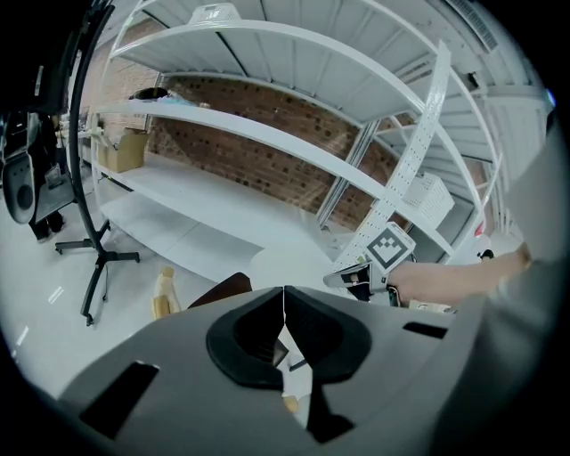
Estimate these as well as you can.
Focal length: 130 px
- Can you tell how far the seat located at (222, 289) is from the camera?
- 19.9 in.
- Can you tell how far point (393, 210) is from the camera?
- 19.7 in.
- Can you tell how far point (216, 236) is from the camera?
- 42.1 in.
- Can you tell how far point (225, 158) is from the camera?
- 41.5 in.
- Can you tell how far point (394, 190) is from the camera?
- 17.8 in.
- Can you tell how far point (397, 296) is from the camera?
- 7.2 in.
